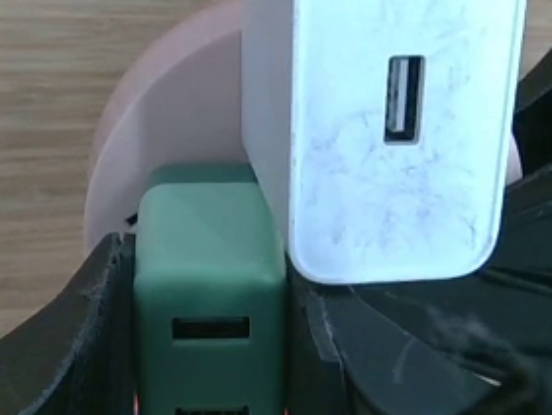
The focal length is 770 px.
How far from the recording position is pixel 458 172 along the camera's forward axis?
108mm

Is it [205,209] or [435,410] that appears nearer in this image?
[435,410]

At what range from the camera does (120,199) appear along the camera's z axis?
156 mm

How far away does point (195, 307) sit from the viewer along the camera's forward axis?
0.398 ft

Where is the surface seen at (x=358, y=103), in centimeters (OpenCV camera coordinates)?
(1.1, -1.4, 10.3)

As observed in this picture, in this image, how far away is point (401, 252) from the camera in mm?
112

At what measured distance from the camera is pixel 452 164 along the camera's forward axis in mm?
107

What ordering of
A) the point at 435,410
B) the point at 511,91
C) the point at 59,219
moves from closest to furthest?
the point at 435,410 < the point at 511,91 < the point at 59,219

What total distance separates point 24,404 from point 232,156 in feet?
0.290

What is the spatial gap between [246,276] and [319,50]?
0.039m

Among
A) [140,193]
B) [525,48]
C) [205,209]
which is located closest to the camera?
[205,209]

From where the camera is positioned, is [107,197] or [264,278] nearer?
[264,278]

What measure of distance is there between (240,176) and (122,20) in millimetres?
189

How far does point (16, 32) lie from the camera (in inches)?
11.50

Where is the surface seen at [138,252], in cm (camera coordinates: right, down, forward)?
(-2.3, 0.7, 12.9)

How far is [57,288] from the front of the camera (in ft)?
0.950

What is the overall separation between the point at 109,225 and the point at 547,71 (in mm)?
126

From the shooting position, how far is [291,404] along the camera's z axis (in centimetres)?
11.8

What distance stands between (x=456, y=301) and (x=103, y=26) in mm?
198

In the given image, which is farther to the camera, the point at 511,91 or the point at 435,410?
the point at 511,91

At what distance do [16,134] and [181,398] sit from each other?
19.2cm

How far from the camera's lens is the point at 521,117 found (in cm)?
20.5

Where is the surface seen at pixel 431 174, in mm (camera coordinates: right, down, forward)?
(21, -5, 108)
